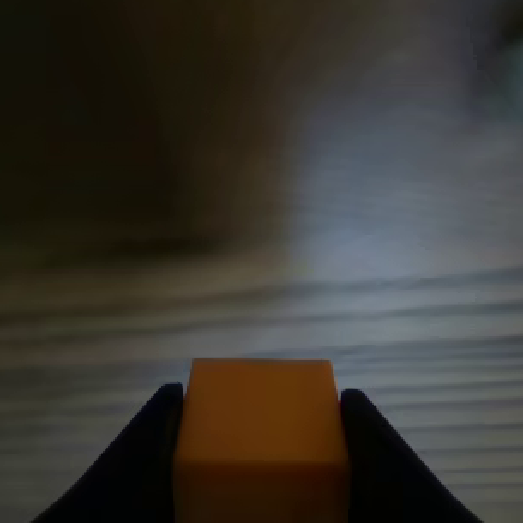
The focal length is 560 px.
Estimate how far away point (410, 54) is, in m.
0.150
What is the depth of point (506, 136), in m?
0.158
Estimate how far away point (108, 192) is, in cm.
15.1
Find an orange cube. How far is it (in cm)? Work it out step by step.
Location: (259, 451)
Endpoints: (177, 441), (343, 441)
Size in pixels = 343 − 177 = 166 px
True size ≈ 2.4 cm
Distance = focal length × true size / size in pixels = 560 × 2.4 / 166 = 8.1 cm
